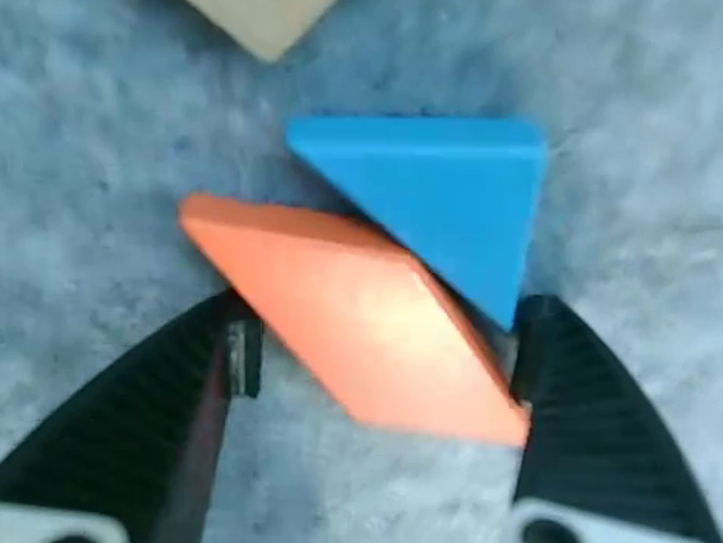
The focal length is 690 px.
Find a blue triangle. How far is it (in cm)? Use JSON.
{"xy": [441, 192], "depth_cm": 9.4}
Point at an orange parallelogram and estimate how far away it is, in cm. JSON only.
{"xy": [364, 321], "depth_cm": 10.7}
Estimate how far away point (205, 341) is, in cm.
10.3
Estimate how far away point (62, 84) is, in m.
0.098
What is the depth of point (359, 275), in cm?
10.2
